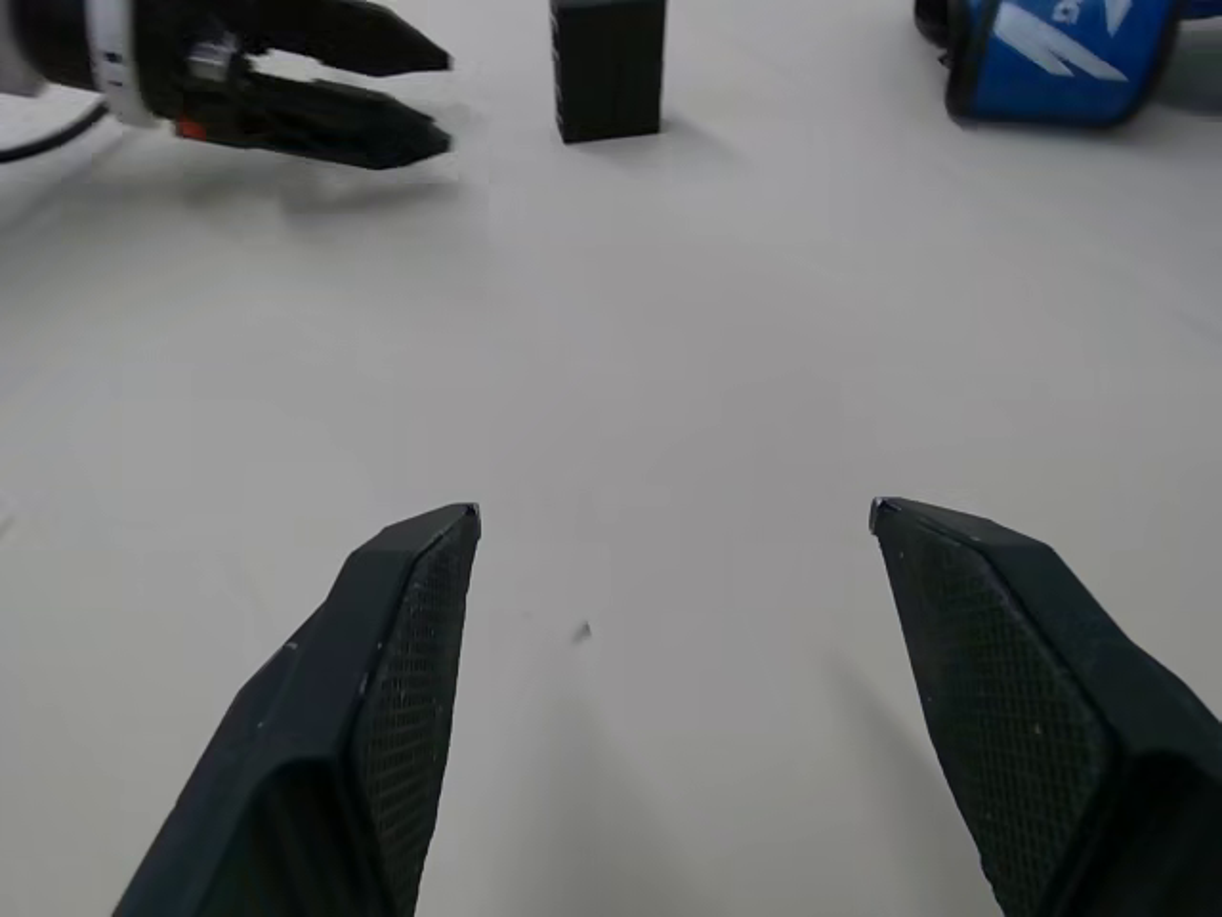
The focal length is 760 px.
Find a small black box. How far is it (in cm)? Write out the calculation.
Position in the image: (608, 42)
Opposite edges: (556, 71), (661, 71)
Size in pixels = 661 - 556 = 105 px
Physical size ≈ 4.6 cm
Distance from the camera = focal length · physical size / size in pixels = 760 · 4.6 / 105 = 33.3 cm
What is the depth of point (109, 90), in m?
0.271
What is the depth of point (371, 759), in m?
0.062
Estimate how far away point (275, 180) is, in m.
0.321
